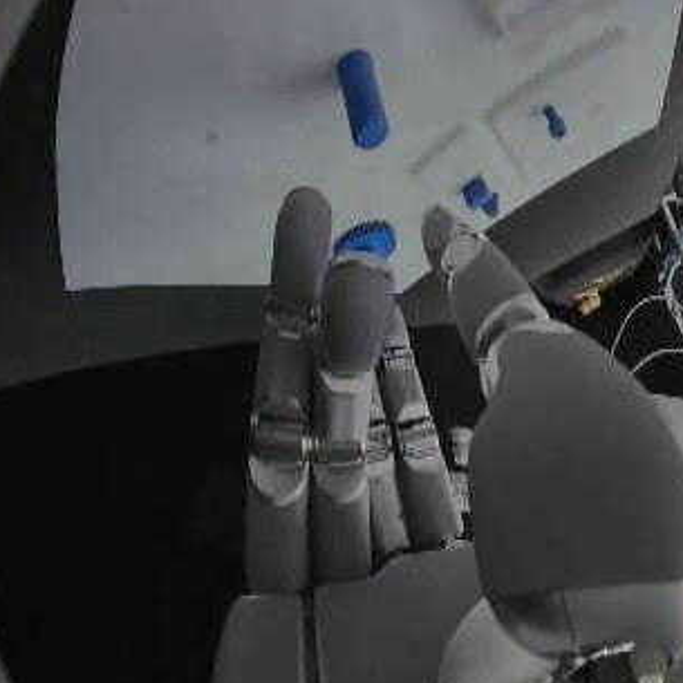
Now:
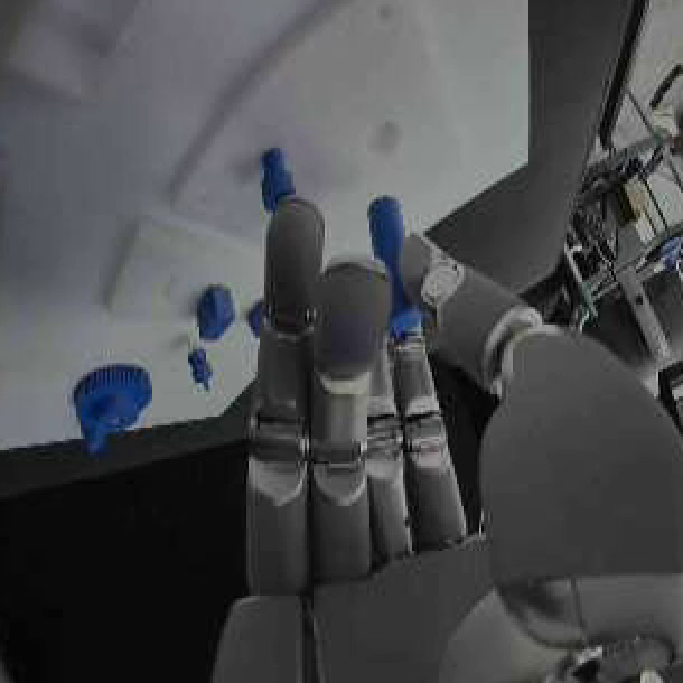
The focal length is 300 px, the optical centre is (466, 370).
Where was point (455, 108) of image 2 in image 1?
[628, 95]
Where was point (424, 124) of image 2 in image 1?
[612, 103]
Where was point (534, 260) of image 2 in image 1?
[643, 200]
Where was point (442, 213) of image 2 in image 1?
[600, 155]
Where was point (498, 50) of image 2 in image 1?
[655, 68]
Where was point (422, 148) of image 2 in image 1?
[606, 115]
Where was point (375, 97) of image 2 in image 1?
[597, 88]
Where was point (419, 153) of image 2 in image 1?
[604, 118]
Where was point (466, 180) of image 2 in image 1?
[620, 135]
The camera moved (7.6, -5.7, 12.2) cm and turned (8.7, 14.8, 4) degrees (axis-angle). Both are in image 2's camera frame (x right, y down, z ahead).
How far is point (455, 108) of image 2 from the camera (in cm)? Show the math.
Match in image 1: (628, 95)
Lens distortion: too large to triangulate
Depth by eye ≈ 13.4 cm
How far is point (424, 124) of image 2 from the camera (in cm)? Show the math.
Match in image 1: (612, 103)
Lens distortion: too large to triangulate
Depth by eye ≈ 13.2 cm
